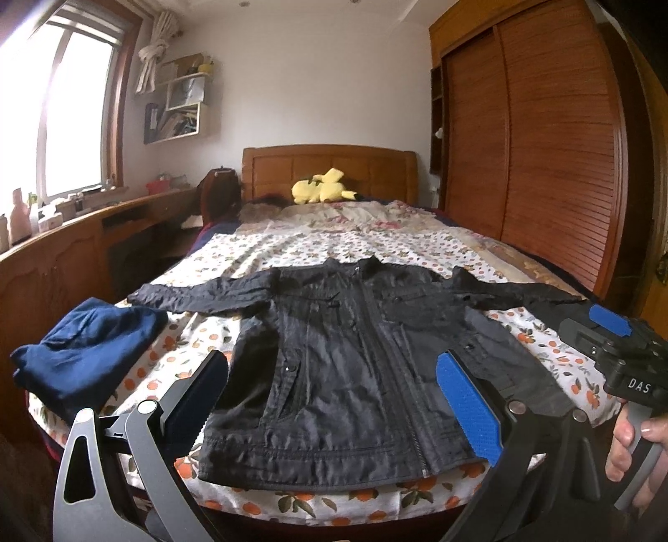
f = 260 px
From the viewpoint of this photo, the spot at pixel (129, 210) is 112.8 cm away.
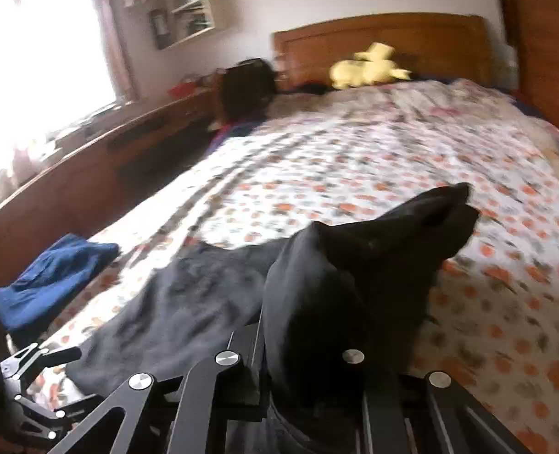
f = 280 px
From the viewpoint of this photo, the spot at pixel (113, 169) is 125.1 cm away.
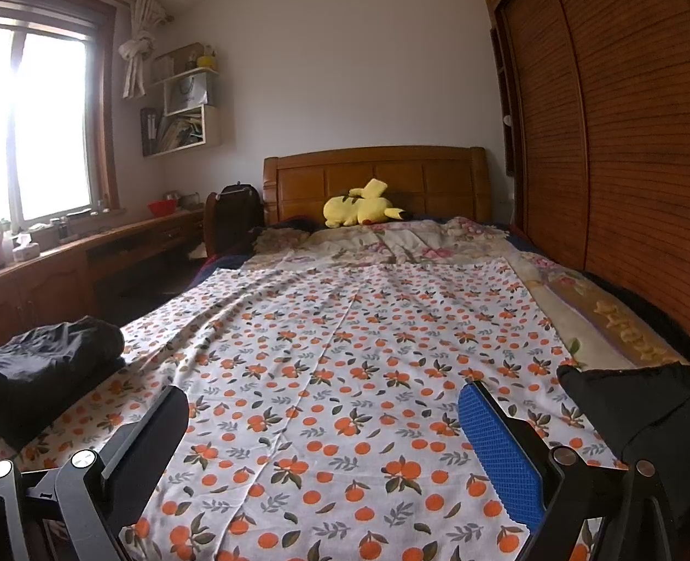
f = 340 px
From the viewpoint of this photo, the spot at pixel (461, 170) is 204.8 cm away.
